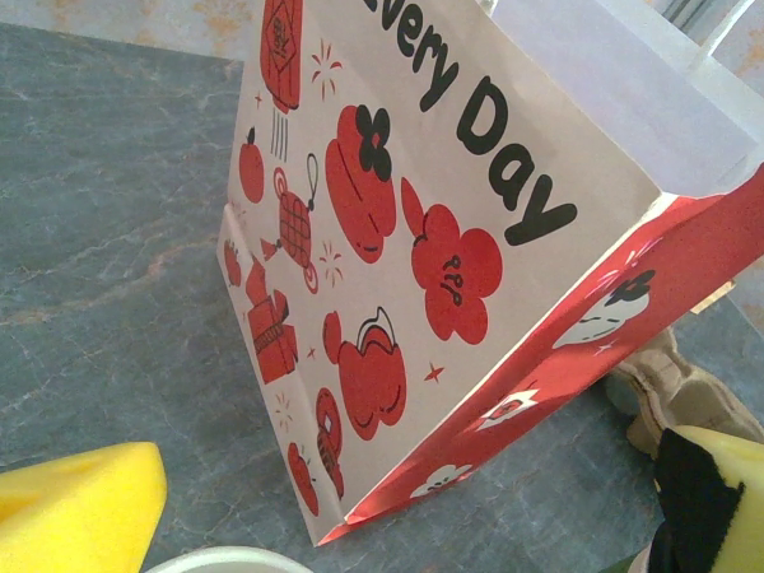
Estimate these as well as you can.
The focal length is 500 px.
Which way is the bag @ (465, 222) from the hand, and how far along each of the hand's axes in cm? Tell me briefly.
Answer: It's 1 centimeter right, 3 centimeters up and 6 centimeters forward.
